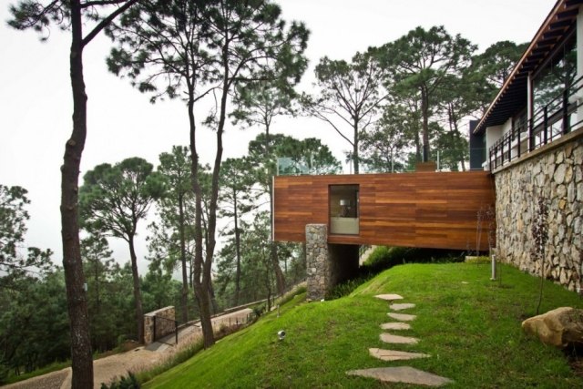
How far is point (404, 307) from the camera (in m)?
4.730
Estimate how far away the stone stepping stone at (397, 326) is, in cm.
399.5
